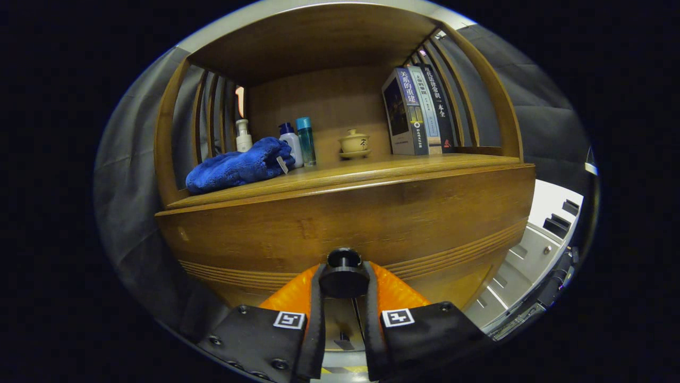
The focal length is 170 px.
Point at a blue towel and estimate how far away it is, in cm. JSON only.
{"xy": [232, 169], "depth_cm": 21.4}
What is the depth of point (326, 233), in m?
0.150
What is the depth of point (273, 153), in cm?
27.5
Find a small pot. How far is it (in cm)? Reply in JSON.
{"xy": [355, 141], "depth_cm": 41.8}
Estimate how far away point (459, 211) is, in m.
0.151
